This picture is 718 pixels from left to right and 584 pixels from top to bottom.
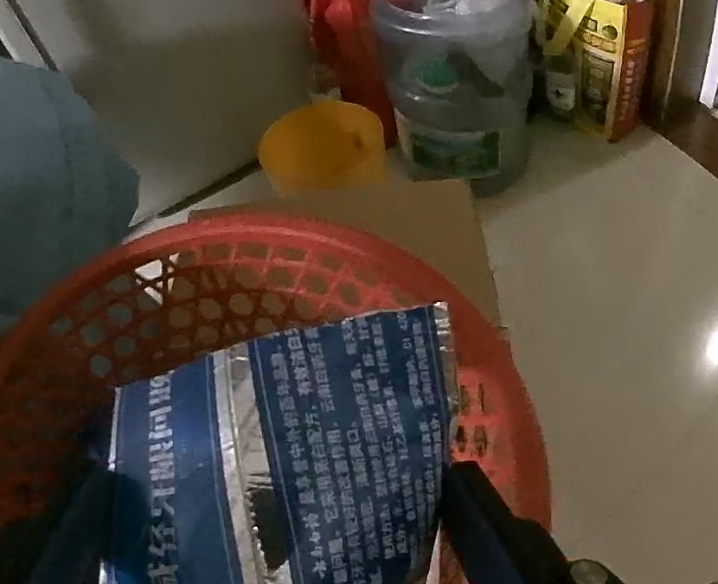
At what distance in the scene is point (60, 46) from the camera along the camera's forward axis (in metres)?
0.692

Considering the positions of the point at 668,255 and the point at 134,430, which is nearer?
the point at 134,430

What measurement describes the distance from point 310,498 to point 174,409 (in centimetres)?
3.4

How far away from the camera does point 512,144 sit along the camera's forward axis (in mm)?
903

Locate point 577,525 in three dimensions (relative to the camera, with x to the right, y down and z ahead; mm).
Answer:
(312, 309, 638)

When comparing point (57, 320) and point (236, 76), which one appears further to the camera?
point (236, 76)

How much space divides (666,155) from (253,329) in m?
1.069

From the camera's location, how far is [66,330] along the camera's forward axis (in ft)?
0.739

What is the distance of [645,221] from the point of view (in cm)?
90.1

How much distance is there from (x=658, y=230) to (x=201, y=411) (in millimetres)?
997

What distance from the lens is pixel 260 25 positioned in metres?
0.886

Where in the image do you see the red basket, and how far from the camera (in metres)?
(257, 248), 0.233 metres

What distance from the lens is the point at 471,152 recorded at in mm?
881

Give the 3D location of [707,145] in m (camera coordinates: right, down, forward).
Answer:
(0.805, -0.332, 0.989)

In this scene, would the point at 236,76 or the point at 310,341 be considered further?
the point at 236,76

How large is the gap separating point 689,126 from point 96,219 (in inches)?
48.84

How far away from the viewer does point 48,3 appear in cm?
63.2

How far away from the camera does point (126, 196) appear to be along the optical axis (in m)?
0.330
